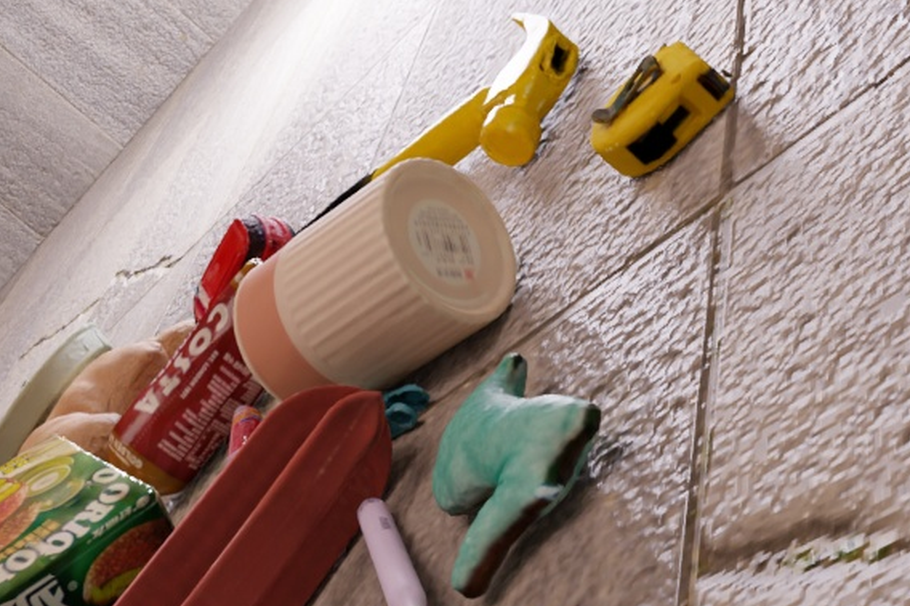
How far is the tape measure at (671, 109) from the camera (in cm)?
60.0
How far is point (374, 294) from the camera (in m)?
0.630
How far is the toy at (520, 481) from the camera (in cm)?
49.7
